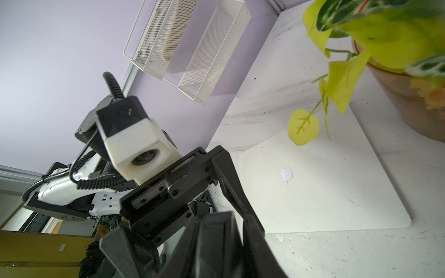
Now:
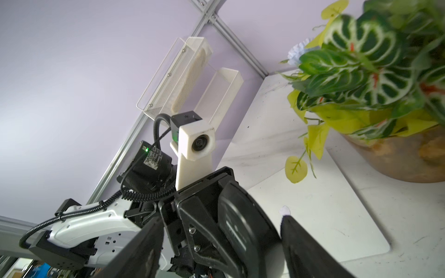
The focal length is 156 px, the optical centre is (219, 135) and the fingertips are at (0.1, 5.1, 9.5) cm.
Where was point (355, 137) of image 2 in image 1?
[415, 74]
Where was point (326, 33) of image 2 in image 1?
out of view
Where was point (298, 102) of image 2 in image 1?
[320, 20]
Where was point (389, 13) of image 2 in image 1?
out of view
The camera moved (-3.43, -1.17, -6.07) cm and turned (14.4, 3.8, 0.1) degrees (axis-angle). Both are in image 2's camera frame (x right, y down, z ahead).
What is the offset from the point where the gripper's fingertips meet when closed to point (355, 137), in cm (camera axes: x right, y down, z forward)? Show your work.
In image 1: (415, 74)
Lens distortion: small
Corrected for the turn = (415, 74) rotated by (-14.4, -3.8, -0.1) degrees = (380, 118)
Parallax in x = 380 - 355 = 25 px
Pixels from centre = 380 - 219 = 161 px
Depth = (focal length * move right - pixels from centre * move ahead) / parallax = (156 * (-3.43) - 161 * (-6.07)) / 25 = (-535.08 - (-977.27)) / 25 = 442.19 / 25 = 17.7 cm
Right of the camera = (x - centre x) * depth / focal length = (355 - 219) * 17.7 / 156 = 15.4 cm
Down from the camera = (y - centre y) * depth / focal length = (137 - 135) * 17.7 / 156 = 0.2 cm
From the fingertips = (right, down, depth) - fingertips = (15.4, 0.2, 17.7) - (0.1, 5.1, 9.5) = (15.3, -4.9, 8.2) cm
If I closed now, would that point be between the fingertips? no
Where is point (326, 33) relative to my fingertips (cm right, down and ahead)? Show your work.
In image 1: out of view, so can't triangulate
Depth by eye ~ 13.2 cm
Right of the camera ~ 9.1 cm
Down from the camera ~ -8.1 cm
From the fingertips = (right, down, depth) - fingertips = (9.1, -8.1, 13.2) - (0.1, 5.1, 9.5) = (9.0, -13.2, 3.7) cm
If I closed now, would that point be between the fingertips? no
